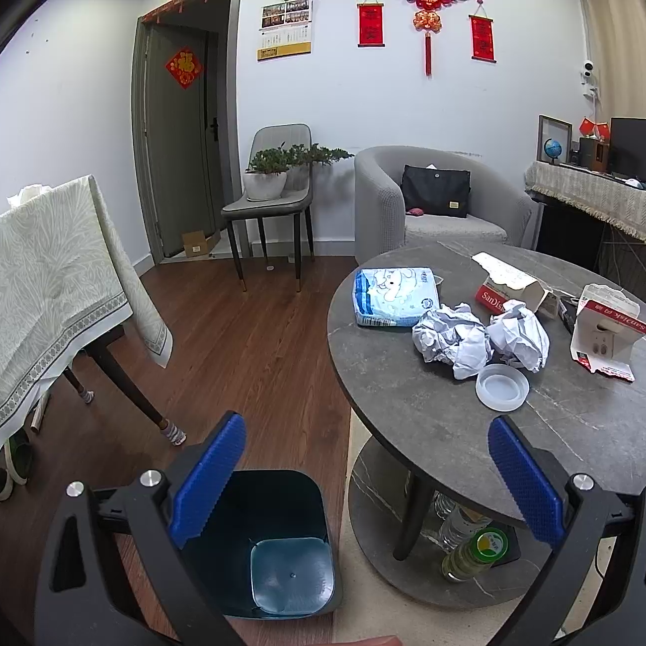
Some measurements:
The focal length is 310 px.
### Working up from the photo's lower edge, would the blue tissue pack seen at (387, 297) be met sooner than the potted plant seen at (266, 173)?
yes

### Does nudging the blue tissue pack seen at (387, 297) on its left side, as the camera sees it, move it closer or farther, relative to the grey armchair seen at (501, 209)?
closer

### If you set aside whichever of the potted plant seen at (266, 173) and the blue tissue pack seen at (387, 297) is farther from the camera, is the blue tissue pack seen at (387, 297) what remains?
yes

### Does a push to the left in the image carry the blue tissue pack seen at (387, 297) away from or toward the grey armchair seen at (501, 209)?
away from

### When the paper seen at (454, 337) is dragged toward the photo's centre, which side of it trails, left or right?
right

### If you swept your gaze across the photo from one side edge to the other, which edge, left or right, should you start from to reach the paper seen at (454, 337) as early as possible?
right

